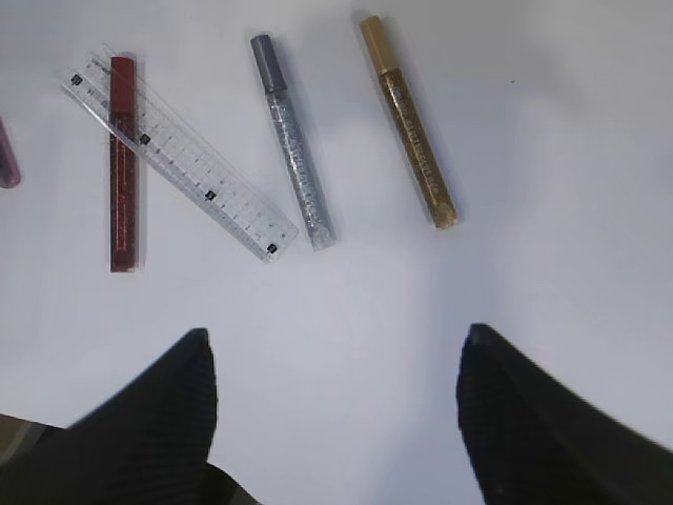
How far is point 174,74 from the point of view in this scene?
0.315 meters

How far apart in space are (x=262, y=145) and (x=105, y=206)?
0.353 ft

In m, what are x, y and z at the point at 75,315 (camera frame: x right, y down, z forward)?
(-0.171, 0.054, 0.339)

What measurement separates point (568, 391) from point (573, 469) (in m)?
0.023

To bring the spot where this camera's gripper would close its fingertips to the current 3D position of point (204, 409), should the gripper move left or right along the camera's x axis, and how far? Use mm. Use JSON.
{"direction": "left", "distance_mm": 27}

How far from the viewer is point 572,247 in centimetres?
31.7

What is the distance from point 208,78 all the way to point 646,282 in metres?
0.294

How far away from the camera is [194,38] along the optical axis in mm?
312

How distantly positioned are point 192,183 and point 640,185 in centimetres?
27.0

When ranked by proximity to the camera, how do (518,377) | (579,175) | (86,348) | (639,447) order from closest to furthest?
(639,447)
(518,377)
(579,175)
(86,348)

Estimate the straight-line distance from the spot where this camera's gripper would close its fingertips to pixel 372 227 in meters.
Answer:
0.204

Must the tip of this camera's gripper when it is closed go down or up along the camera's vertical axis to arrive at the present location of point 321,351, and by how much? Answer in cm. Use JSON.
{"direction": "down", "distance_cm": 5.2}

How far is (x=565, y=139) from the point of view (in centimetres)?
30.9

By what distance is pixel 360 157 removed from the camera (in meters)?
0.317

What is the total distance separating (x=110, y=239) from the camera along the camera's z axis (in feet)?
1.053

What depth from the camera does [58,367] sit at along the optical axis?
1.129 feet

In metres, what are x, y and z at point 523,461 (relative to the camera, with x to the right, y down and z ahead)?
(0.030, 0.038, 0.085)

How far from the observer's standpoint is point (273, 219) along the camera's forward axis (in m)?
0.323

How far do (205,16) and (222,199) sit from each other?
0.109 meters

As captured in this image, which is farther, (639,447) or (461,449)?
(461,449)

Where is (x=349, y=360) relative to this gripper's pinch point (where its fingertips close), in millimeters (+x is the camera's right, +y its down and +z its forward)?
(8, 57, 212)

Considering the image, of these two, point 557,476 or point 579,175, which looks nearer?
point 557,476

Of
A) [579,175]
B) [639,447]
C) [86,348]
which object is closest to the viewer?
[639,447]

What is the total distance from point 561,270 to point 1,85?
364mm

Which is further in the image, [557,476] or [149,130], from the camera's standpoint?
[149,130]

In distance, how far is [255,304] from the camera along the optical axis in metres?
0.332

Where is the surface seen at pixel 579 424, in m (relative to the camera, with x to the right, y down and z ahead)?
(0.036, 0.029, 0.077)
